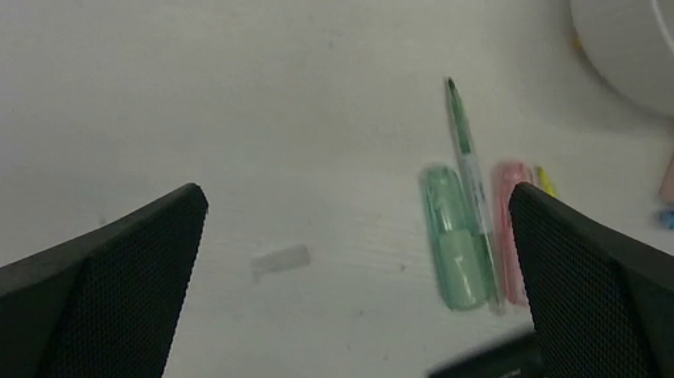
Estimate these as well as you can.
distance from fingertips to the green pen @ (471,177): 17.0 cm.
